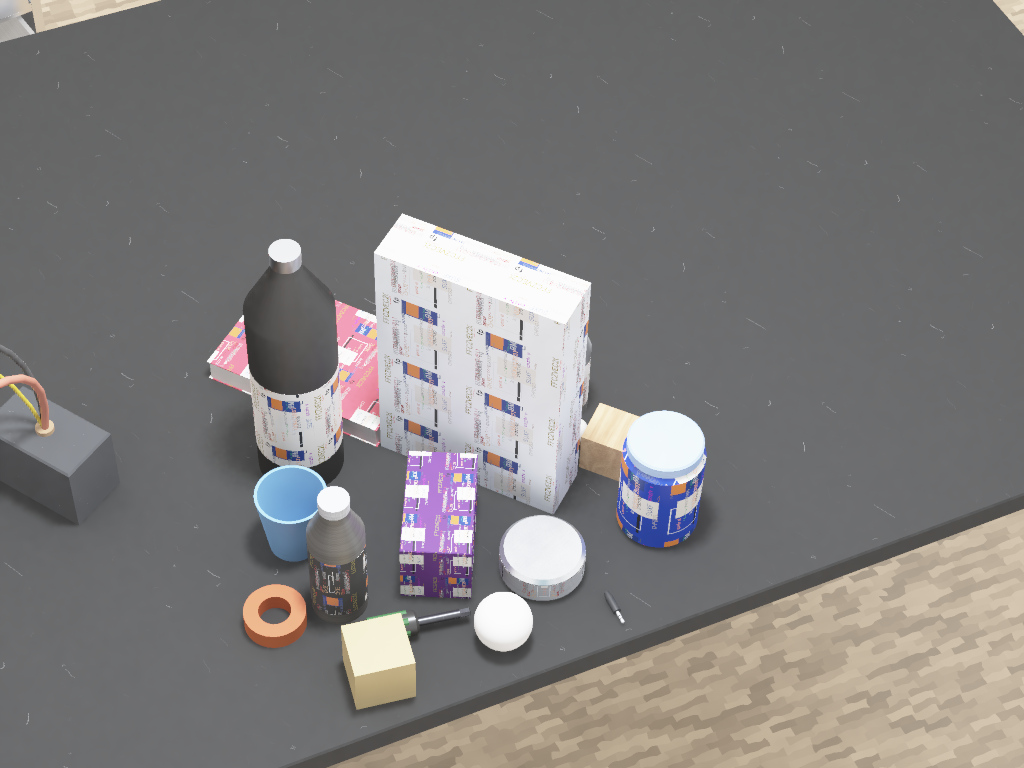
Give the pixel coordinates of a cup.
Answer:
(288,508)

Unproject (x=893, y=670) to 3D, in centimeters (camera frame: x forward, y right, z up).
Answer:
(311.4, 53.6, -40.2)

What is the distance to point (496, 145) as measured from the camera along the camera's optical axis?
258.7 cm

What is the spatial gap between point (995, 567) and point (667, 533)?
117.9 cm

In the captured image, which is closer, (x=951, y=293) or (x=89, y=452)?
(x=89, y=452)

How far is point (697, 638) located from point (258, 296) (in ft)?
4.125

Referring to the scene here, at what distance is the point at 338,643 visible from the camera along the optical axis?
213.9 cm

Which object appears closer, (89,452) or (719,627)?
(89,452)

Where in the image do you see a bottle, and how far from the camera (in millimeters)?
(337, 558), 2070 millimeters

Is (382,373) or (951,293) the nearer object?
(382,373)

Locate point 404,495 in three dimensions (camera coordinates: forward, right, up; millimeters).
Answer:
(2162, -105, -109)

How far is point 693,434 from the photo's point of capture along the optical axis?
7.060ft

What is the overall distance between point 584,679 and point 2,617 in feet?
3.710

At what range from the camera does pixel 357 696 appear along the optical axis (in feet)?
6.806

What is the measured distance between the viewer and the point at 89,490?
2.208 meters

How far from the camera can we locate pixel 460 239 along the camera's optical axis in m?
2.085

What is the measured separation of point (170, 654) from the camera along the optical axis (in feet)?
6.977

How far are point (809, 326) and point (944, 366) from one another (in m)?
0.151

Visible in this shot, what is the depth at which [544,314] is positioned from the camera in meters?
2.027
